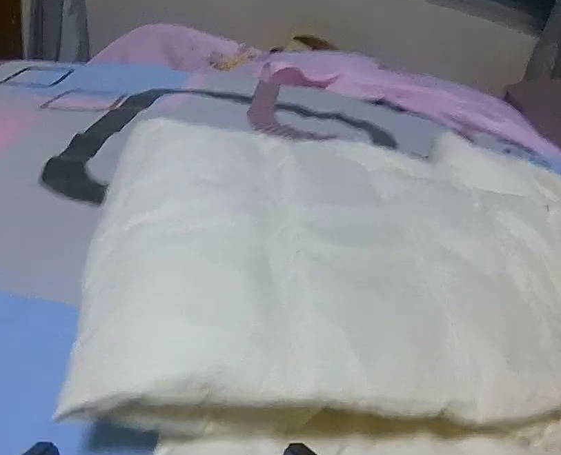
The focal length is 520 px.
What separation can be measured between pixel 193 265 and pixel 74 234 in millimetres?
127

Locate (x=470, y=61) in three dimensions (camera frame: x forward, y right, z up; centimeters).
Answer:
(182.8, 74.7, 65.8)

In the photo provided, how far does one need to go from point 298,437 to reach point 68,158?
0.27 metres

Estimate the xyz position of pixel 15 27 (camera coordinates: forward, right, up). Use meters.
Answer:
(1.689, -0.949, 0.818)

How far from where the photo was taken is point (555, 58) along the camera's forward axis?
172.9cm

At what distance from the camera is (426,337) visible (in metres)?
0.18

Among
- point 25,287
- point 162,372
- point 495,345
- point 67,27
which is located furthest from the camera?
point 67,27

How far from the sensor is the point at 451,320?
0.19m

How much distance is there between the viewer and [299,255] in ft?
0.63

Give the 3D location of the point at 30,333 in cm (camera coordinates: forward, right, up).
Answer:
(20.0, -10.8, -4.4)

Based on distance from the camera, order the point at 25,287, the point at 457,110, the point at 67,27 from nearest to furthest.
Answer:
the point at 25,287, the point at 457,110, the point at 67,27

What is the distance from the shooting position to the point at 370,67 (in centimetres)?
82.0

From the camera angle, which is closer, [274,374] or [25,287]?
[274,374]

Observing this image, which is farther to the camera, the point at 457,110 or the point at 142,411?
the point at 457,110

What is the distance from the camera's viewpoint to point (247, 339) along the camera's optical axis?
153mm

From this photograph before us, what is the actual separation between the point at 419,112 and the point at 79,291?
594 mm

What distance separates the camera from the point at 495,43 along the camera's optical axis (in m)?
1.80

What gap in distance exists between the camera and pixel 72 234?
0.27 meters

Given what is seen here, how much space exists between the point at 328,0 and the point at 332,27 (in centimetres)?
10.4

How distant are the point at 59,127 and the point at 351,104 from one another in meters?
0.33

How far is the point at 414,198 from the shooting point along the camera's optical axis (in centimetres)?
26.1

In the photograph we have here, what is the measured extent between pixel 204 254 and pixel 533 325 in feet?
0.49

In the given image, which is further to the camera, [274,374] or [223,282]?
[223,282]
